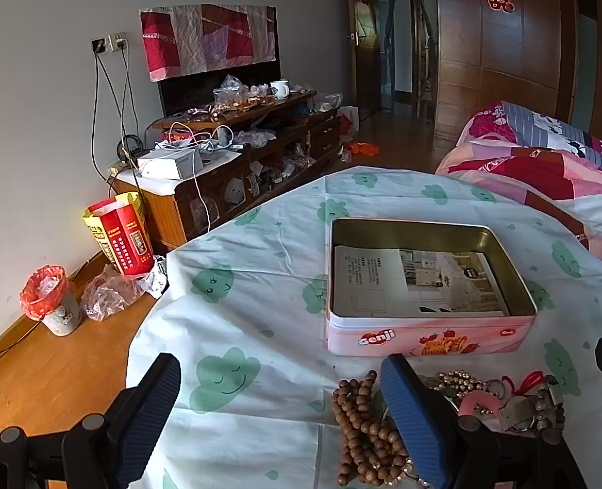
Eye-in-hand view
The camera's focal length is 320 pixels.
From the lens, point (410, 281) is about 332mm away.
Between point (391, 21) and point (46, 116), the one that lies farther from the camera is point (391, 21).
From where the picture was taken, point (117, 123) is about 1190mm away.
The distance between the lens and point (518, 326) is 226mm.
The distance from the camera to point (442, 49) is 2373mm.
